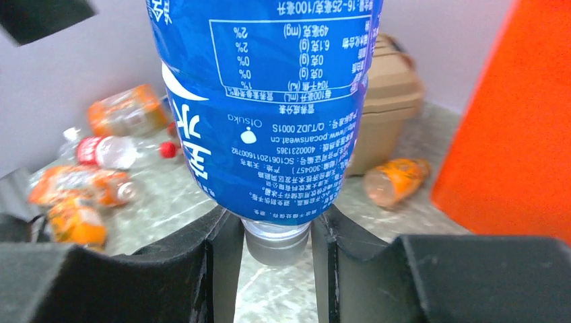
The orange juice bottle at 393,180 is at a depth of 44.4 centimetres.
The true length of the orange juice bottle at 393,180, not its pixel size, is 11.6 centimetres.
A grasp on the orange juice bottle at 393,180 requires a jaw opening of about 6.1 centimetres.
